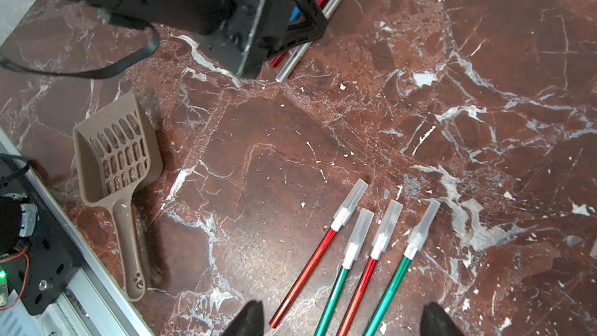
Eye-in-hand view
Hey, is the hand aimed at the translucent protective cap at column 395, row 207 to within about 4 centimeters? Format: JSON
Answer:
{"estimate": false}
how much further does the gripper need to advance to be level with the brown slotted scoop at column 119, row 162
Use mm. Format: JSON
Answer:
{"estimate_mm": 213}
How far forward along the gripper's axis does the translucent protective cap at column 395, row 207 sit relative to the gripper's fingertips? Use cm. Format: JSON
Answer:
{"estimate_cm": 13}
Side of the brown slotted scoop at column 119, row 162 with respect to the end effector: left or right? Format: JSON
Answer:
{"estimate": "left"}
